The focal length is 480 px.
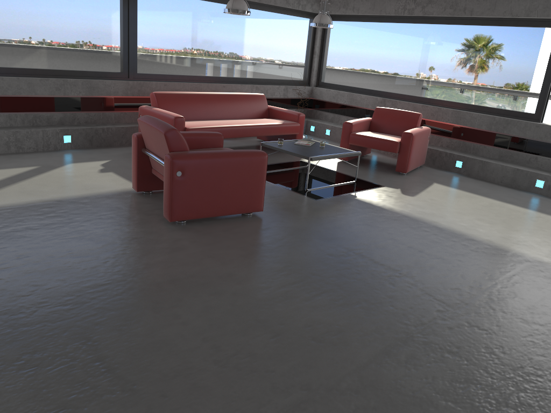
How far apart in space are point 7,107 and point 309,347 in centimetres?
579

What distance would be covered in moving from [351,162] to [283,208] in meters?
3.02

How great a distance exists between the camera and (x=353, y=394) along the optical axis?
2.46m

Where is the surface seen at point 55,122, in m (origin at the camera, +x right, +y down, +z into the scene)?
(-3.23, -1.24, 7.01)

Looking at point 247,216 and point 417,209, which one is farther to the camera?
point 417,209

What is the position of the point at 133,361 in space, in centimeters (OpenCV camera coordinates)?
(-76, 83, 254)

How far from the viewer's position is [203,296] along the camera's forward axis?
10.7 ft

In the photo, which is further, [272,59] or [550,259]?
[272,59]

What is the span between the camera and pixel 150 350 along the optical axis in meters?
2.64

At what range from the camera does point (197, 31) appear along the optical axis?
8.33m

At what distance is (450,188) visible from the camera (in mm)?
6841

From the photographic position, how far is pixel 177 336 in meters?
2.79

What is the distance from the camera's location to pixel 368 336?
298 cm

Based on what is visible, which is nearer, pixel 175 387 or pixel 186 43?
pixel 175 387

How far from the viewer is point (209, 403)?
7.53 feet

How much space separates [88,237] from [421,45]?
7.03 m

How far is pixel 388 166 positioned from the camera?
7.89 m

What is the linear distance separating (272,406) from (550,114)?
30.3 ft

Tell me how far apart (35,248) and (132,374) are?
1.79m

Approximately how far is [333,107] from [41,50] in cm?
563

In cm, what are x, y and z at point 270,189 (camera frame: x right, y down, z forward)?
(-6, -22, 595)

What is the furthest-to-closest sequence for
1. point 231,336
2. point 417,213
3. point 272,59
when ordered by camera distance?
point 272,59 → point 417,213 → point 231,336

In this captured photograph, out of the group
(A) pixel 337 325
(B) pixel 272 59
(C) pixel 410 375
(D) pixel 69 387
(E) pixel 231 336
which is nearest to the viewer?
(D) pixel 69 387
